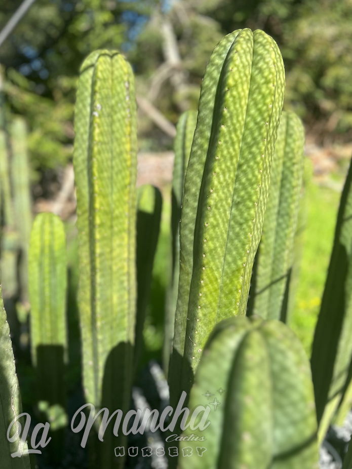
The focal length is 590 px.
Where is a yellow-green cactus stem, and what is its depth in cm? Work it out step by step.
Pixel: (224, 191)
Endpoints: (176, 401), (255, 31)
Span in pixels = √((255 − 176)² + (401 − 31)²) = 378 px
Physical span ≈ 42.0 cm
Distance = focal length × physical span ÷ span in pixels = 590 × 42.0 ÷ 378 = 65.6 cm
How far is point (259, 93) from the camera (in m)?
0.64
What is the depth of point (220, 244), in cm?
66.0
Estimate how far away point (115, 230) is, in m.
0.80
